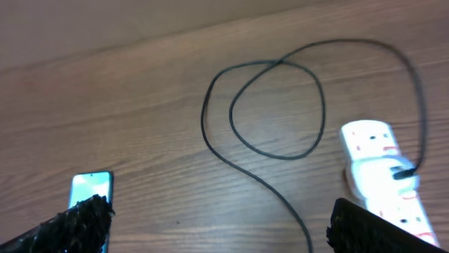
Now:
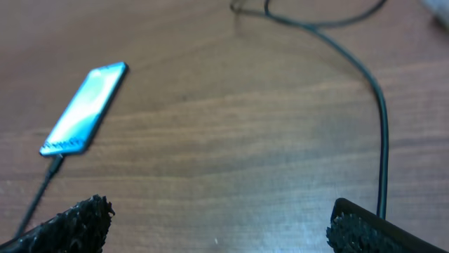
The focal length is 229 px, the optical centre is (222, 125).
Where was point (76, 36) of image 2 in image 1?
[25, 104]
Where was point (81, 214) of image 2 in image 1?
on the gripper
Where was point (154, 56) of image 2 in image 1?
[136, 163]
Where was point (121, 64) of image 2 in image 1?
[106, 174]
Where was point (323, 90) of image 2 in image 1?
[277, 228]
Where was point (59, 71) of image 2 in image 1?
[29, 162]
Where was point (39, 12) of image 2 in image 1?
out of view
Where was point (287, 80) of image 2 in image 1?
[253, 214]
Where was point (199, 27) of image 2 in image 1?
[172, 129]
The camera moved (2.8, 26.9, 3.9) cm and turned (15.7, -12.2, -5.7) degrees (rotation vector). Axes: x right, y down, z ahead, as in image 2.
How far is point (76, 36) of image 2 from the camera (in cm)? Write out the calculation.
Same point in image 1: (25, 104)
Lens distortion: small
With the camera's turn undone = (25, 104) rotated by (-15.7, 12.2, 5.7) degrees = (97, 151)
Parallax in y = 151 − 36 = 115 px
Pixels from centre = 151 − 125 = 26 px
Depth = (focal length × move down − pixels from centre × move ahead) / parallax = (229 × 26.9 − 26 × 3.9) / 115 = (6160.1 − 101.4) / 115 = 6058.7 / 115 = 52.7 cm
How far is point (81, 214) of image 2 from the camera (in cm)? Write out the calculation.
Same point in image 1: it moves with the camera, so can't triangulate
Depth by eye ≈ 7.5 cm
